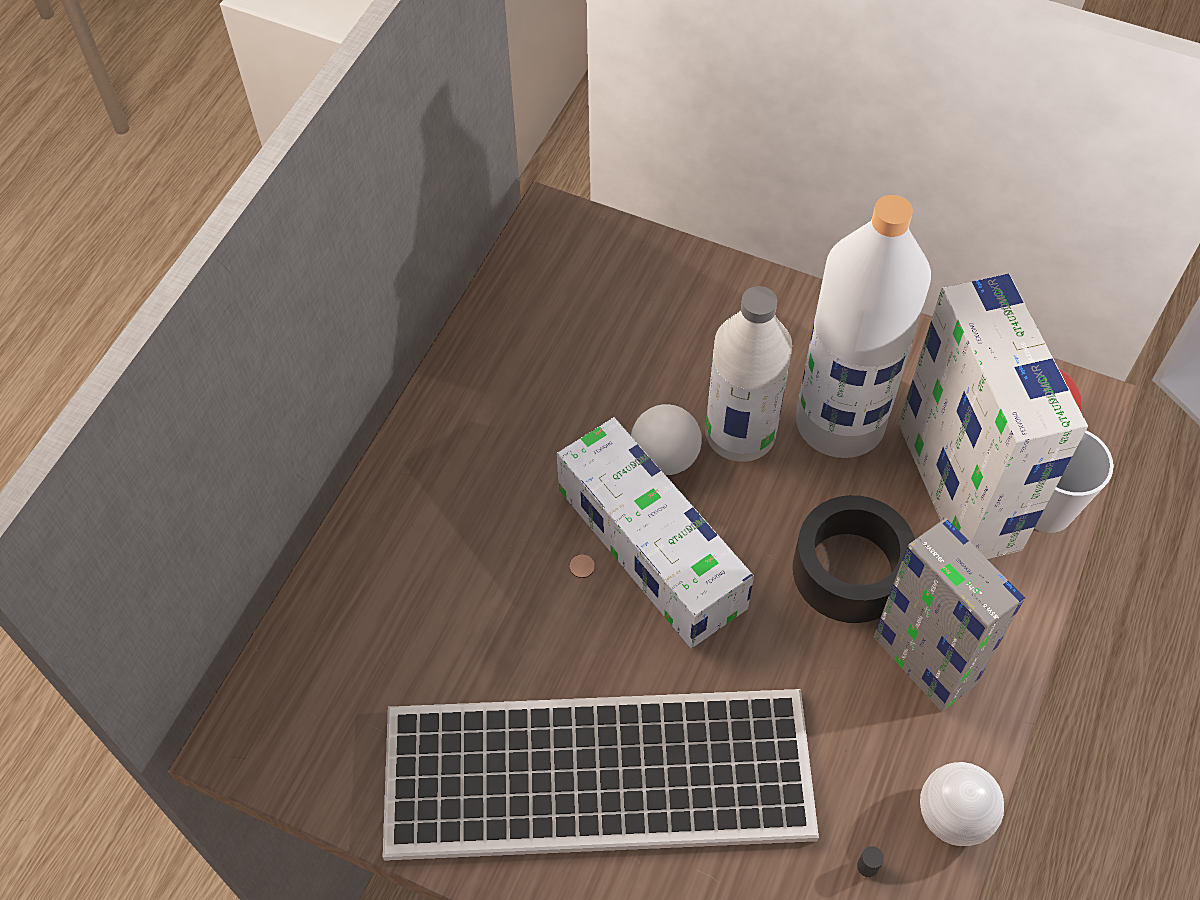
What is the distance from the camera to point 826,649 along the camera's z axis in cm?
129.0

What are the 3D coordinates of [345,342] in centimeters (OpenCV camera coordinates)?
(-23.3, -9.8, 132.5)

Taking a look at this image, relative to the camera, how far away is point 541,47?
8.525 feet

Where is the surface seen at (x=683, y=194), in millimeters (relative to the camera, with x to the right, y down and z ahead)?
(101, -310, 1757)

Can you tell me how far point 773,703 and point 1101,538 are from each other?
1.27 m

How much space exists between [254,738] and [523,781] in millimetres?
239

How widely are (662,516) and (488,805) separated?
29.0 cm

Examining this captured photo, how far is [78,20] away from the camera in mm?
2560

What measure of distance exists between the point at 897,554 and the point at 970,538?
0.215ft

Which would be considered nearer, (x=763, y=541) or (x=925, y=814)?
(x=925, y=814)

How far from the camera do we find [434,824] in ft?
3.92

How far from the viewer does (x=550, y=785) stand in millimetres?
1211

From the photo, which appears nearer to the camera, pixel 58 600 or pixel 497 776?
pixel 58 600

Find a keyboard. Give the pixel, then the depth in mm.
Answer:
(597, 775), 1218 mm

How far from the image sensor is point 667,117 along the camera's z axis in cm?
165.9

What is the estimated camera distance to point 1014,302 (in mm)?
1217

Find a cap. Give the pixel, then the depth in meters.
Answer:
(870, 861), 1.164 meters

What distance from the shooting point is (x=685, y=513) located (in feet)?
4.21

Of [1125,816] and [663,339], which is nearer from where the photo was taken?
[663,339]
